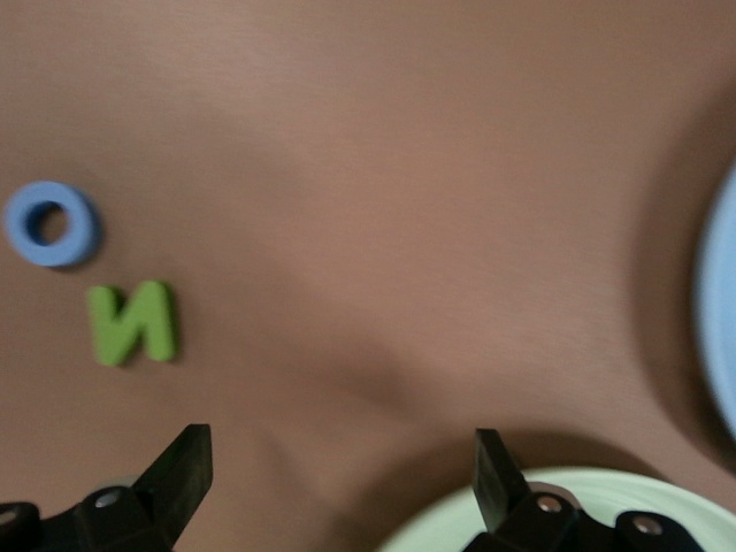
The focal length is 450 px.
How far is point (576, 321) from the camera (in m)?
0.182
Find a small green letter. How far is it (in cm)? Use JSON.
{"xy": [123, 324], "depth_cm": 17.6}
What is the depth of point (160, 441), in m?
0.185
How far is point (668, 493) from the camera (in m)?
0.158
